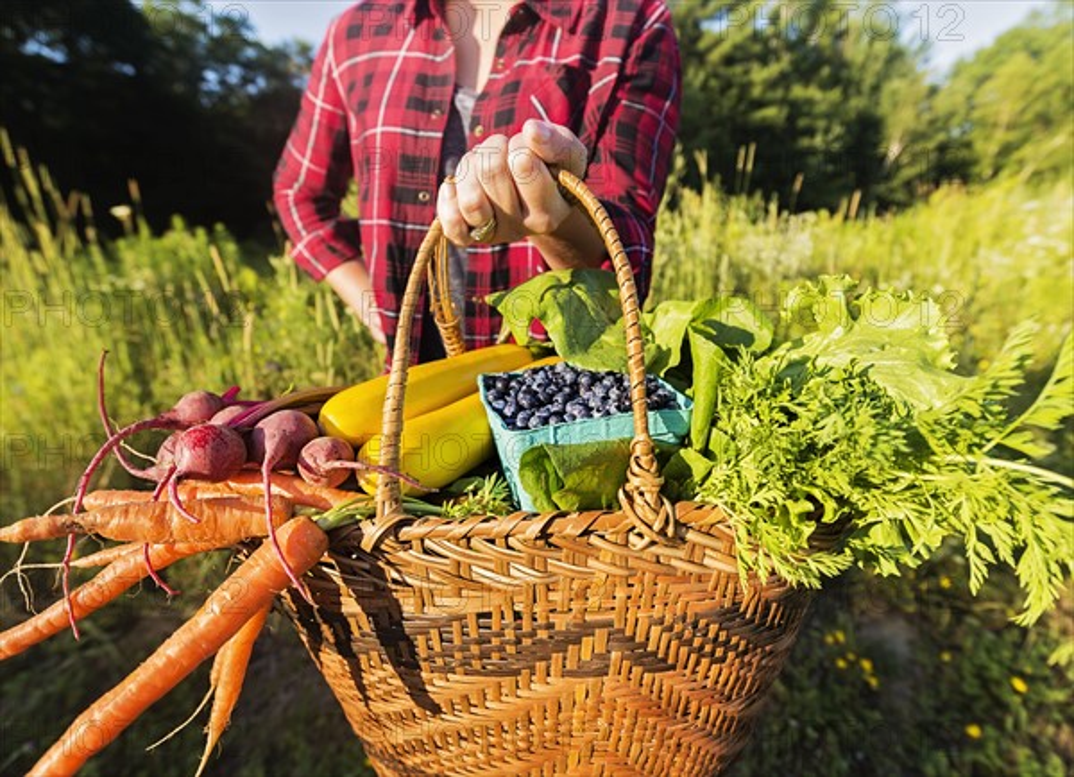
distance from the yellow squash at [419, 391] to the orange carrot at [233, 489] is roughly 0.13 metres
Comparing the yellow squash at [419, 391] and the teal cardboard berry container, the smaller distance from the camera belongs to the teal cardboard berry container.
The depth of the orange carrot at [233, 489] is 0.46 metres.
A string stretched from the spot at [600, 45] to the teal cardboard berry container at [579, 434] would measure 0.40 metres.
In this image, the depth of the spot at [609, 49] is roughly 0.64 metres.
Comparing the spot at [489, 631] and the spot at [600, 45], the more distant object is the spot at [600, 45].
